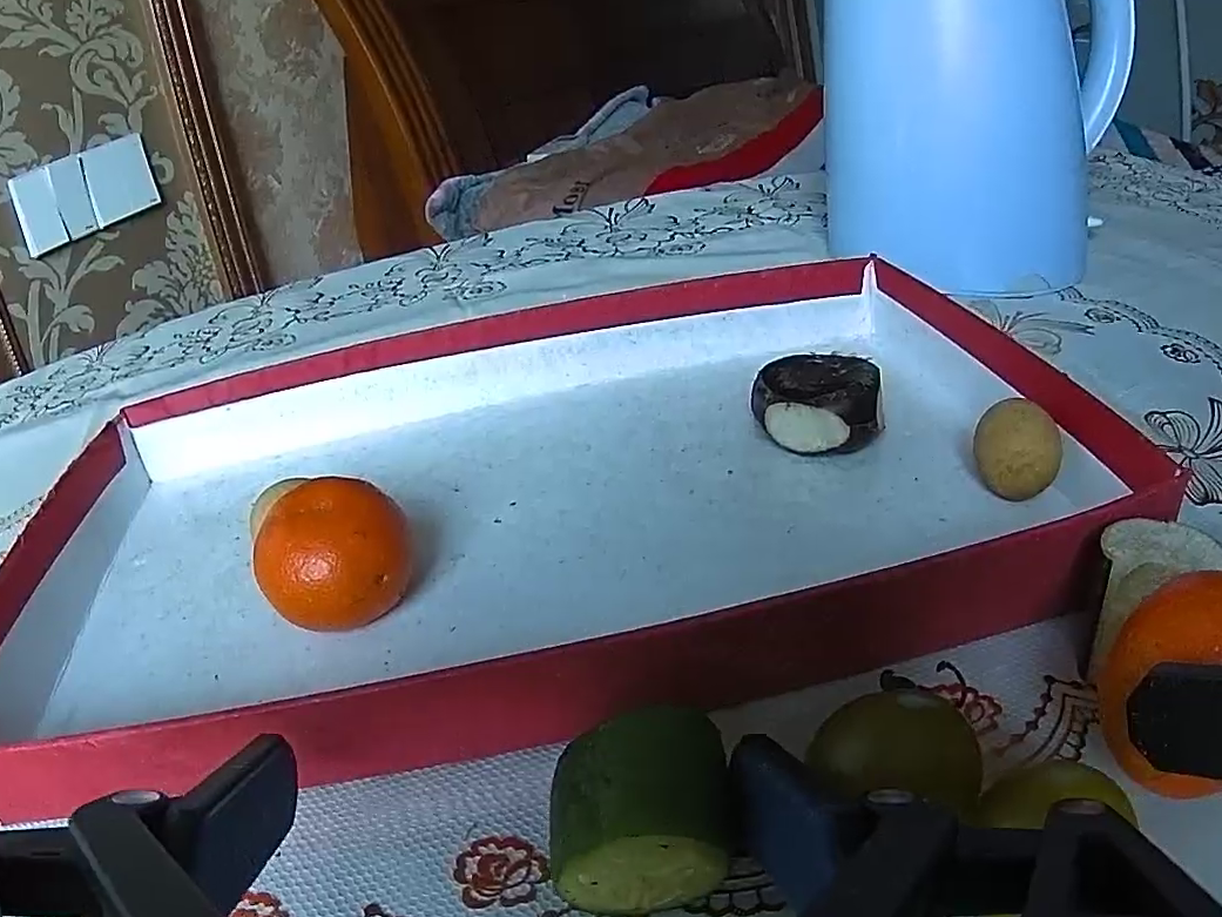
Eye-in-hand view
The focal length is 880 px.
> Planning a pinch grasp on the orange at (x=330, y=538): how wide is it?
42mm
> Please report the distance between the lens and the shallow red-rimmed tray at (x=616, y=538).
252mm
